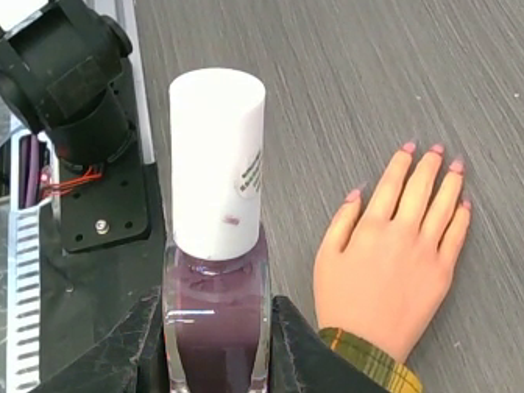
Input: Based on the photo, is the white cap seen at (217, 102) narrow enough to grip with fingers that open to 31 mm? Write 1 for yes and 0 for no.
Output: 1
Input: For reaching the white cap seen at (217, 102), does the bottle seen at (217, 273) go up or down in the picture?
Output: Up.
